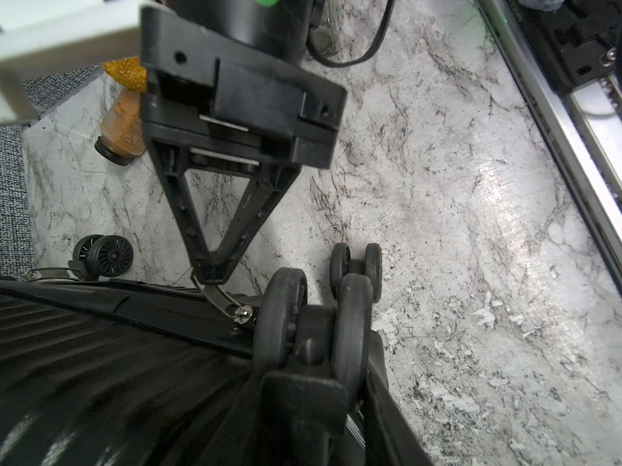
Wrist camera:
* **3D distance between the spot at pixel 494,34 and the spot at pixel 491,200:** 0.150 m
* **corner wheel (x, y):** 352,323
